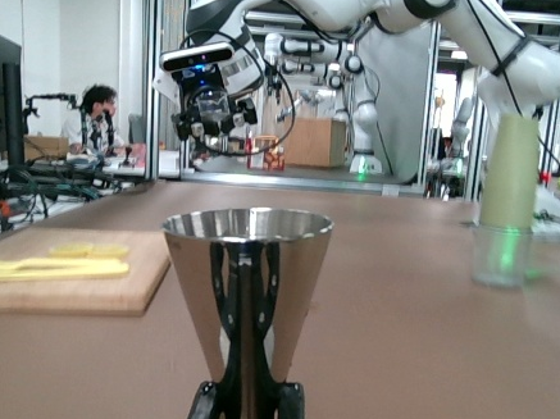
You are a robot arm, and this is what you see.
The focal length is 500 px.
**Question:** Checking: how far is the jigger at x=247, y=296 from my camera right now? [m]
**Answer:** approximately 0.119 metres

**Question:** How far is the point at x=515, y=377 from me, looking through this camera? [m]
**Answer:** approximately 0.402 metres

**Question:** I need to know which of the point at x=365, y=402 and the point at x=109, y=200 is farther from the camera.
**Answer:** the point at x=109, y=200

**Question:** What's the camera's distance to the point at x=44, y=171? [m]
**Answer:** approximately 1.457 metres

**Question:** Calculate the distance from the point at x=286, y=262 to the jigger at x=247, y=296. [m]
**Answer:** approximately 0.012 metres

